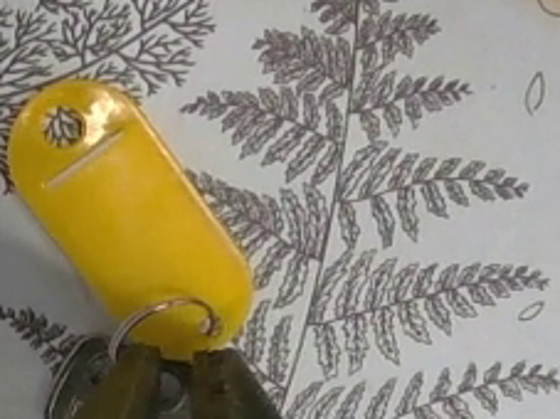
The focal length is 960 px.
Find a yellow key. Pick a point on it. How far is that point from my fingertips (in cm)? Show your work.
Where the fingertips would meet: pixel (169, 369), depth ≈ 14.9 cm
Yellow key: pixel (127, 220), depth ≈ 14.6 cm
Forward = object depth - fingertip depth = 14.6 - 14.9 = -0.3 cm
Right of the fingertips ≈ -0.6 cm
Down from the fingertips ≈ -2.3 cm
Distance = √(forward² + right² + down²) = √((-0.3)² + (-0.6)² + (-2.3)²) = 2.4 cm
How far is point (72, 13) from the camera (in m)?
0.142
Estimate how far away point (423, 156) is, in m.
0.160
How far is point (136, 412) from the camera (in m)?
0.112
